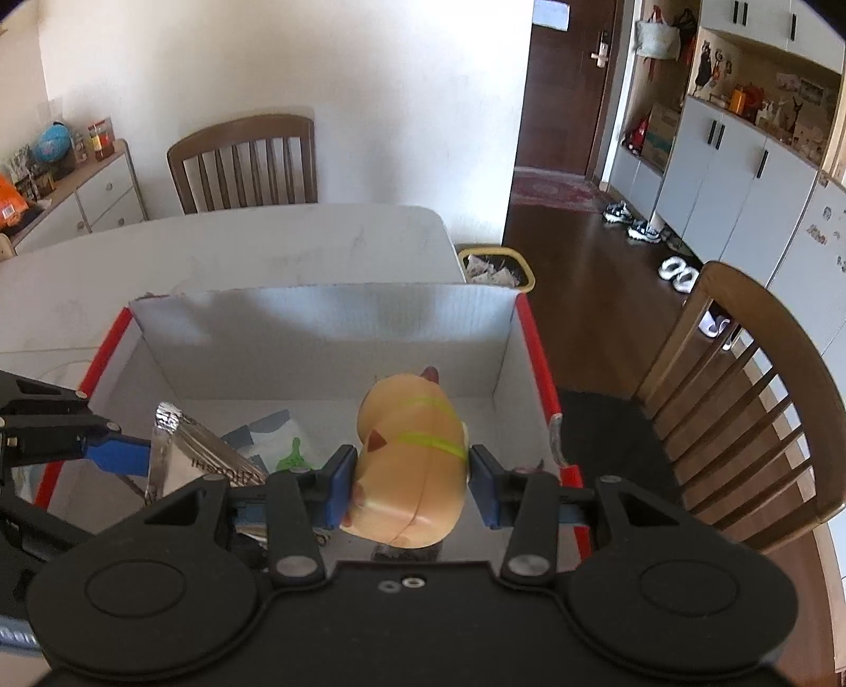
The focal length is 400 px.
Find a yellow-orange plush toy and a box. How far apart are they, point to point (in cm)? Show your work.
Yellow-orange plush toy: at (410, 485), depth ≈ 11.6 cm
Box: at (662, 130), depth ≈ 169.1 cm
Gap across the image ≈ 203.6 cm
Depth gap = 169.1 - 11.6 = 157.5 cm
Distance = √(gap across the image² + depth gap²) = √(203.6² + 157.5²) = 257.4 cm
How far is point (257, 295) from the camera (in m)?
0.235
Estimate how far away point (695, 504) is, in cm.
56.5
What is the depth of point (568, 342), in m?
1.448
